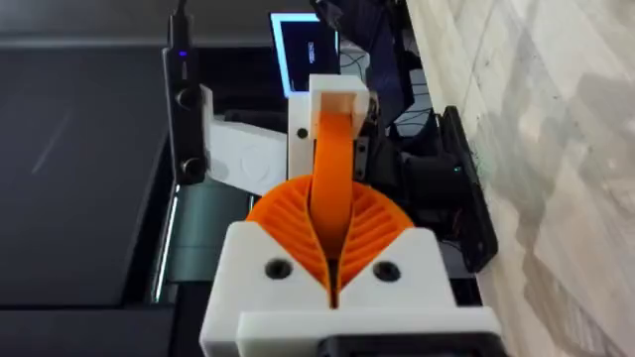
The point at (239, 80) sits 10.7 feet from the camera.
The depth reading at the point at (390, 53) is 3.0 feet.
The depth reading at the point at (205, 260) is 10.0 feet.
